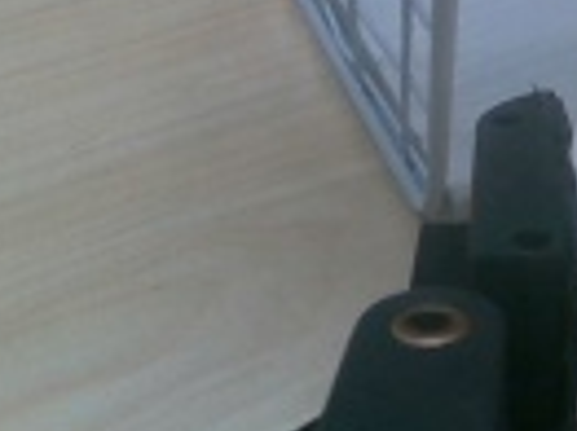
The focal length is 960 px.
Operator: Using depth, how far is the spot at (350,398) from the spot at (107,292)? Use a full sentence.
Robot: The straight-line distance between the spot at (350,398) and the spot at (107,292) is 6.6 inches.
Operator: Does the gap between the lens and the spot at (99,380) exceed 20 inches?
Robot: No
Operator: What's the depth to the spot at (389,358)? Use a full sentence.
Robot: Relative to the camera, the spot at (389,358) sits at a depth of 2.7 inches.
